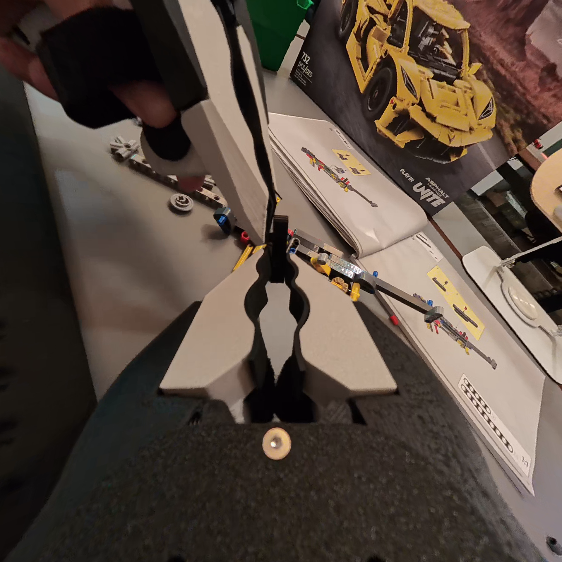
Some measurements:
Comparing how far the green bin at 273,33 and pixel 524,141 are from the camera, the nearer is pixel 524,141.
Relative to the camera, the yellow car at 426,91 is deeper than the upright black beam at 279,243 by 22.5 cm.
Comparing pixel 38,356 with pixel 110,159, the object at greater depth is pixel 110,159.
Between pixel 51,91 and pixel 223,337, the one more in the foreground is pixel 223,337.
